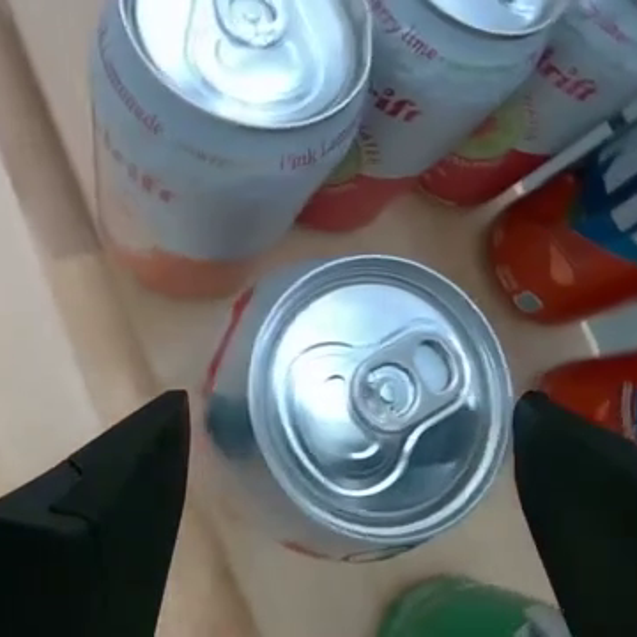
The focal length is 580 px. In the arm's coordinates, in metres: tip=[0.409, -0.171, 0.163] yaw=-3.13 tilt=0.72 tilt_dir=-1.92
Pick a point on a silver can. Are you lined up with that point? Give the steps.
Silver can: at (376, 399)
Spot straight below the gripper: (354, 418)
Gap right in the picture ≈ 0.003 m
Gap up in the picture ≈ 0.003 m
Picture right, in the arm's axes = (cos(yaw), sin(yaw)) = (cos(-3.13), sin(-3.13)) = (-1.000, -0.012)
Picture up, in the arm's axes = (-sin(yaw), cos(yaw)) = (0.012, -1.000)
Move = gap right × picture right + gap up × picture up = 0.003 × (-1.000, -0.012) + 0.003 × (0.012, -1.000) = (-0.003, -0.003) m
Target = tip + move = (0.409, -0.171) + (-0.003, -0.003) = (0.406, -0.174) m
Distance to move = √((-0.003)² + (-0.003)²) = 0.004 m
Lined up (within 0.02 m)? 0.004 < 0.02, so yes
